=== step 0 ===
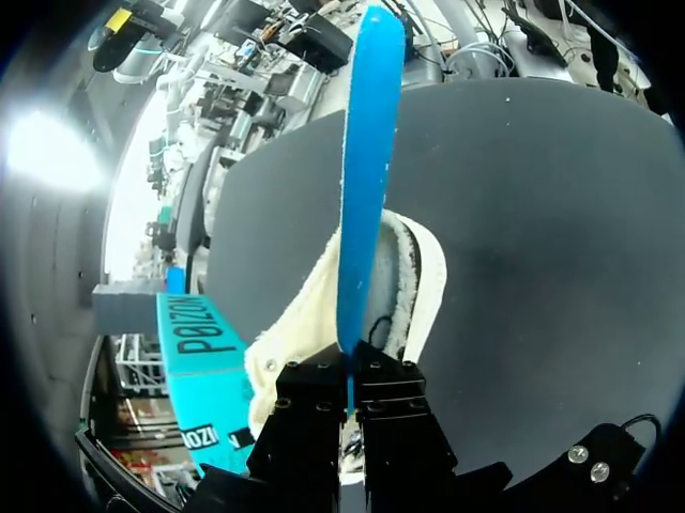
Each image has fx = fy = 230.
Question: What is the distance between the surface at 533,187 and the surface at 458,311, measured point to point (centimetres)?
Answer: about 10.5 centimeters

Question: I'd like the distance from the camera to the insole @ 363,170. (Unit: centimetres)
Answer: about 6.1 centimeters

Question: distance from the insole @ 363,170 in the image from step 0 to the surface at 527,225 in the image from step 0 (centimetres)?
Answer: about 12.7 centimeters

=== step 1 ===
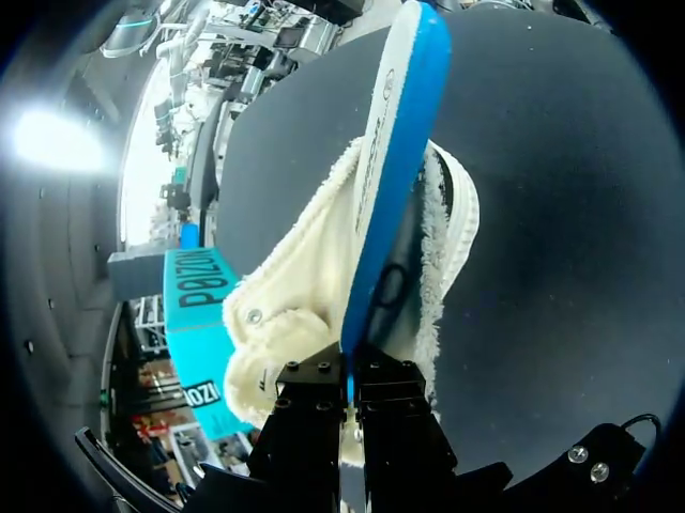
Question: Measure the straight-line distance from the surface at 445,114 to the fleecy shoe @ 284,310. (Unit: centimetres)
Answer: about 15.6 centimeters

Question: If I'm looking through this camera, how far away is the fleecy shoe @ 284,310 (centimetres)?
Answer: about 11.5 centimeters

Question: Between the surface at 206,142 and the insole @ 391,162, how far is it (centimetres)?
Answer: about 144.9 centimeters

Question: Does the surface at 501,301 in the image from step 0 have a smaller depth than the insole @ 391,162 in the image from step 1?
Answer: no

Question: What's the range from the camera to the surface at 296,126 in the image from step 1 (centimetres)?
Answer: about 24.1 centimeters

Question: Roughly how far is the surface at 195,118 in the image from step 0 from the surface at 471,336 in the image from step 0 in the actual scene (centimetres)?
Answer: about 418.7 centimeters

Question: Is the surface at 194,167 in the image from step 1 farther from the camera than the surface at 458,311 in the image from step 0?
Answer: yes

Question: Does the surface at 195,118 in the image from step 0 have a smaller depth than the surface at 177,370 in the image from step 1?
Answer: no

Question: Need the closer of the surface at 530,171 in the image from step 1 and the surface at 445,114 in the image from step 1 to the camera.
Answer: the surface at 530,171 in the image from step 1

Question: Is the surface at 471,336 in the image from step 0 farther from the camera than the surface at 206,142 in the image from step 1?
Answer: no

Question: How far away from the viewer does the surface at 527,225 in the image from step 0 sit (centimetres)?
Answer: about 11.5 centimeters

